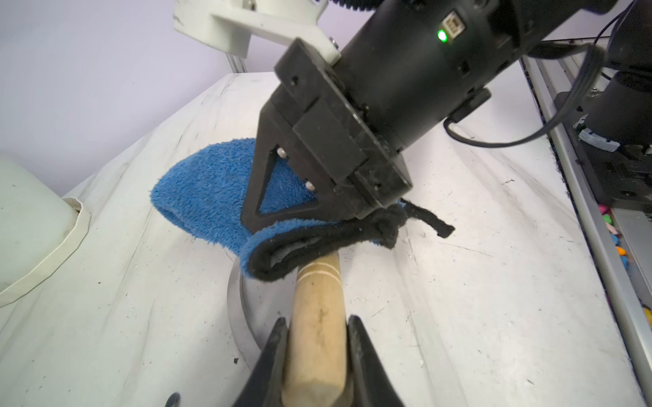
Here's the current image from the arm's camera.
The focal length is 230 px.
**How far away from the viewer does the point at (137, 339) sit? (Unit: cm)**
Depth: 21.3 cm.

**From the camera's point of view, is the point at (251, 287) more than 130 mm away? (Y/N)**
Y

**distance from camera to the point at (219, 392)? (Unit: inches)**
It's roughly 6.9 in from the lens.

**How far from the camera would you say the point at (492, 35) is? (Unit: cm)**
Depth: 8.2 cm.

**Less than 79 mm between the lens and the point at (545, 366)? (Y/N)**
N

